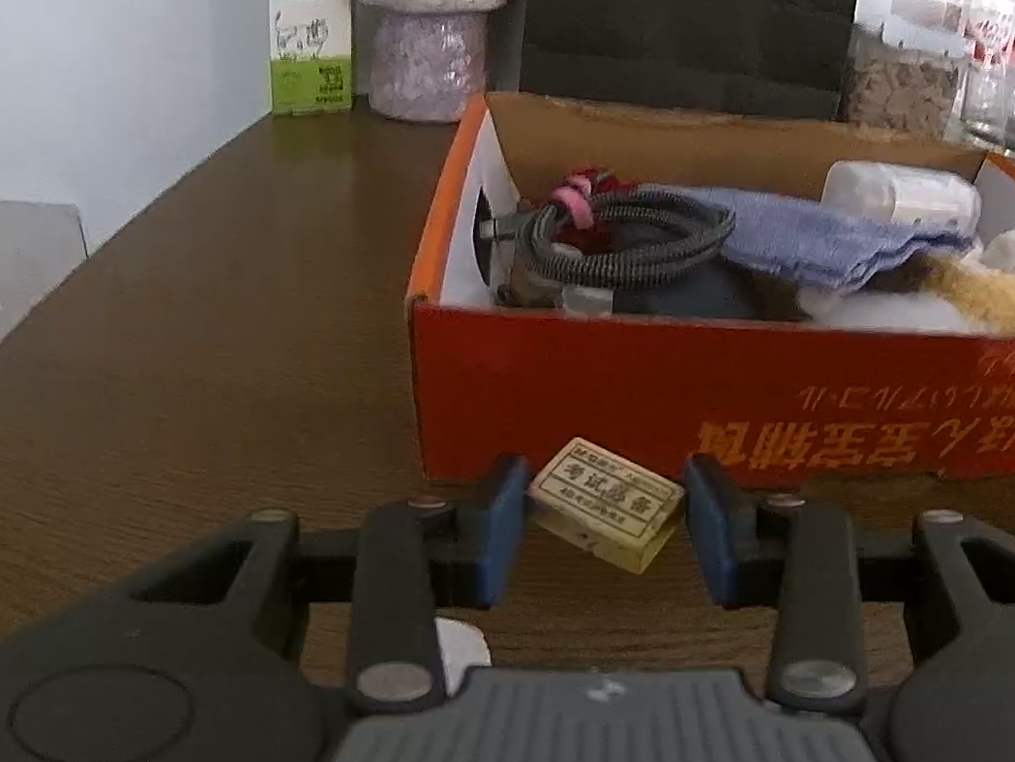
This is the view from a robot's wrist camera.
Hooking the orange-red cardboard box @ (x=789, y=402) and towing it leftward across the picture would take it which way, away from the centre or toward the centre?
toward the centre
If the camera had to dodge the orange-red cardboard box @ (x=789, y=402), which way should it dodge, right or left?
left
